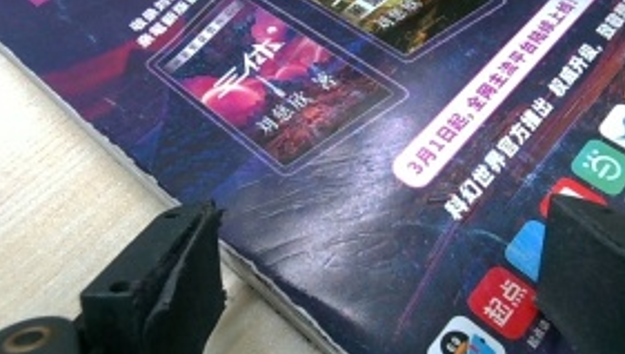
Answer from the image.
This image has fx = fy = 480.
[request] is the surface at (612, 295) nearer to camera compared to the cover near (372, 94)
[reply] Yes
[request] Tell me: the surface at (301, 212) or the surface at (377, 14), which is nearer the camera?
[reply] The surface at (301, 212)
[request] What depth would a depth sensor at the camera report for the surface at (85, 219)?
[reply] ~0.125 m
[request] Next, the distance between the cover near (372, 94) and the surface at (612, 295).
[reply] ~0.079 m
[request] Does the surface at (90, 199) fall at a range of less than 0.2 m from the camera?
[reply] Yes
